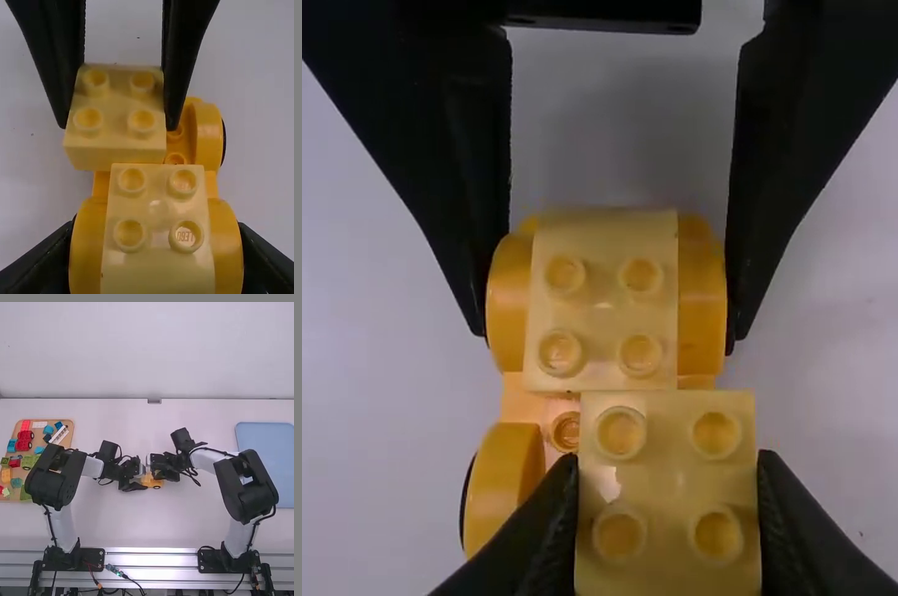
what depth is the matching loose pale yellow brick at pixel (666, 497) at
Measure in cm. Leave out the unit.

8.2

